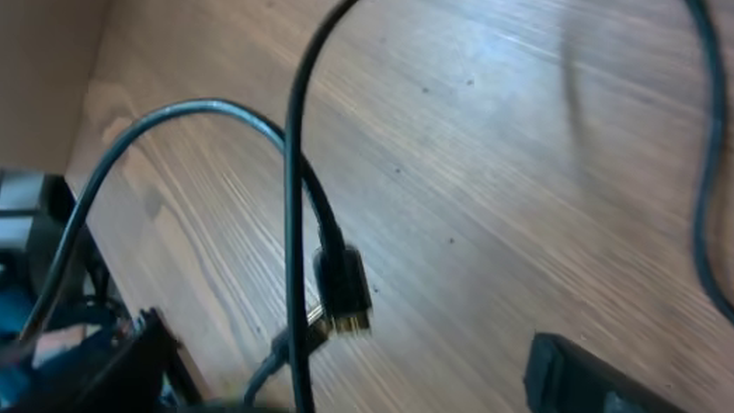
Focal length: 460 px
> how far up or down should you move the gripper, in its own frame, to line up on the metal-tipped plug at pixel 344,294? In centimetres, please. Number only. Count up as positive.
-2.0
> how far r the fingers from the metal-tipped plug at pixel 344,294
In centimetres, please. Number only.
5.1
